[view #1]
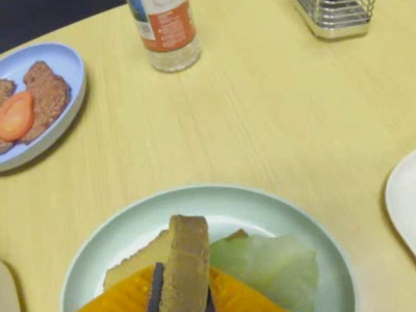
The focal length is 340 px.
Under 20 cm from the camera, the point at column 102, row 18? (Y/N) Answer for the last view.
N
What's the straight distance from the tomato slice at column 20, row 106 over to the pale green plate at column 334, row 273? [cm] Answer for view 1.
36.2
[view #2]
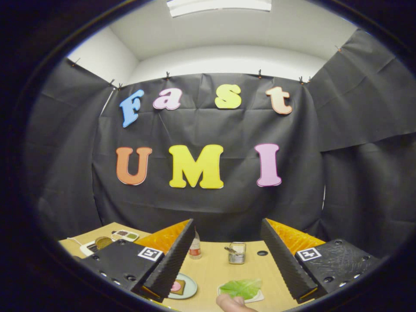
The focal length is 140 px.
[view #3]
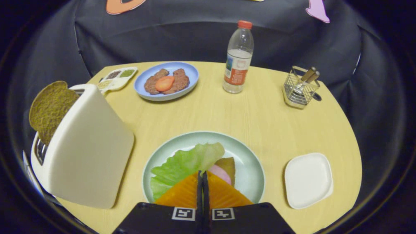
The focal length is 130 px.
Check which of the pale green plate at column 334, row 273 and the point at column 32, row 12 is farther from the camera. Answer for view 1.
point at column 32, row 12
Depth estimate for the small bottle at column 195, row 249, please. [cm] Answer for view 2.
47.5
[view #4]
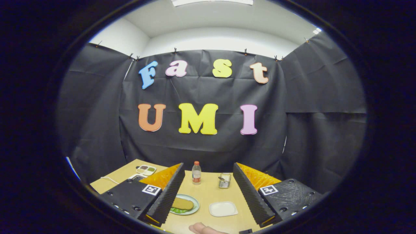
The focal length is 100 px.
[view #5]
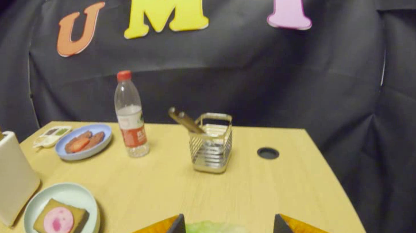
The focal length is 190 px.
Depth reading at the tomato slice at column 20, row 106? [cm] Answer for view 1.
33.3
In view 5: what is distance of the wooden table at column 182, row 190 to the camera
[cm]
32.3
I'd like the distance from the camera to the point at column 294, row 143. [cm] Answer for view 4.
70.1
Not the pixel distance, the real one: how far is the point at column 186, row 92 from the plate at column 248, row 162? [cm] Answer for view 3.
26.8
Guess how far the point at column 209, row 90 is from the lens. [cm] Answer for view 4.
93.2
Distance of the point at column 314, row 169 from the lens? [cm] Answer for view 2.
72.6
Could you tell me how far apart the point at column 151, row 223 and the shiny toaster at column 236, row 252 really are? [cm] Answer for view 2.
65.9
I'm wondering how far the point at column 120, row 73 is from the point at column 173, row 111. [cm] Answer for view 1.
10.2
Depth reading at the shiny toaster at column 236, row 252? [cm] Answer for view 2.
45.2
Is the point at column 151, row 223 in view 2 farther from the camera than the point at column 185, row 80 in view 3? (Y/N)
Y
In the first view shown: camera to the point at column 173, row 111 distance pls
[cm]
33.9
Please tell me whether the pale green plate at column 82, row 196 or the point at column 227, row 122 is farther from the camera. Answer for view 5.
point at column 227, row 122
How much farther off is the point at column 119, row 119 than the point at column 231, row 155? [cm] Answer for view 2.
14.4
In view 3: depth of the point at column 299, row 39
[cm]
43.0
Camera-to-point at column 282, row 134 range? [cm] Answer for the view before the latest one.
86.6
